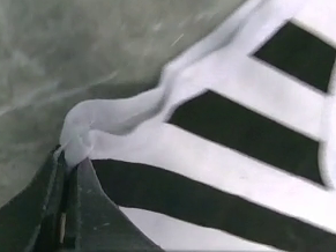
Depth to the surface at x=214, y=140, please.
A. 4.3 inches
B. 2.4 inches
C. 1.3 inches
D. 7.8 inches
D
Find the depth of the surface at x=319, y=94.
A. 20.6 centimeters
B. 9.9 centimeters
A
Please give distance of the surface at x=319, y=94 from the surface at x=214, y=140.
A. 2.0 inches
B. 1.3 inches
A
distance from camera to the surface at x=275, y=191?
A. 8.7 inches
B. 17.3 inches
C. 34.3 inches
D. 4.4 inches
A
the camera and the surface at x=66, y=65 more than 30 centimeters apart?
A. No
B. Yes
A
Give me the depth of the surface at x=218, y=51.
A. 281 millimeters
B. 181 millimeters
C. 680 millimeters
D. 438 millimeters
B
